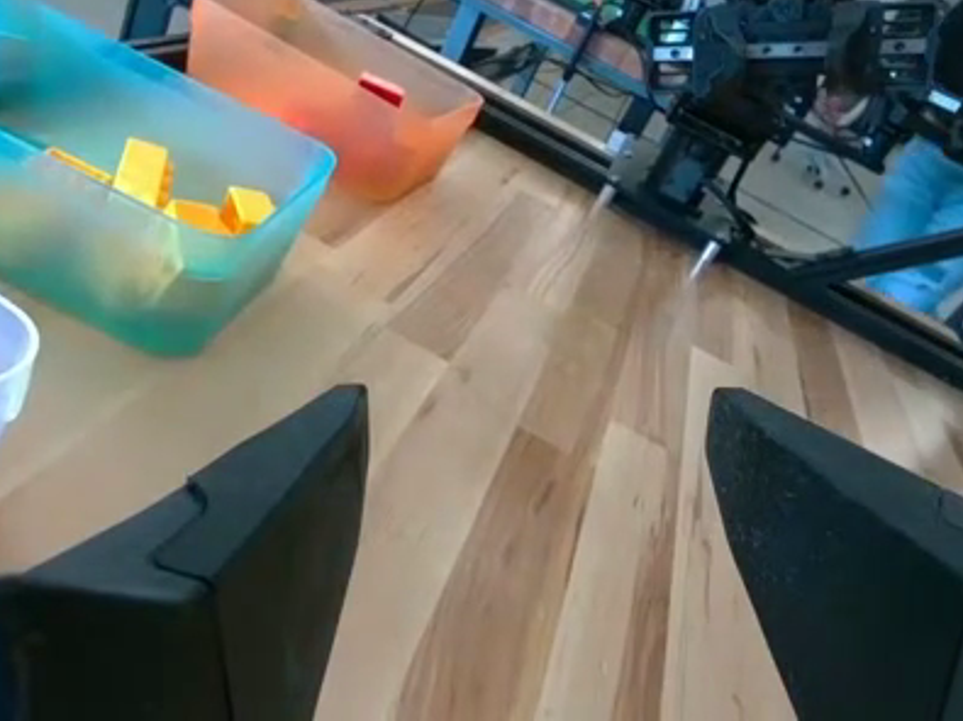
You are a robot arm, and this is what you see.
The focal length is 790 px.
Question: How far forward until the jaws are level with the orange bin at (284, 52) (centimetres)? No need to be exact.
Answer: Approx. 42 centimetres.

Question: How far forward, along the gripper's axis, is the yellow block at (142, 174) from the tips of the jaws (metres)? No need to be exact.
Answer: 0.26 metres.

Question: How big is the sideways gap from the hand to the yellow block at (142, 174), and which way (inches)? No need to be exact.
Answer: Around 6 inches to the left.

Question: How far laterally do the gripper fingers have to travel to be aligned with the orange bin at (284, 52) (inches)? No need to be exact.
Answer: It's 5 inches to the left.

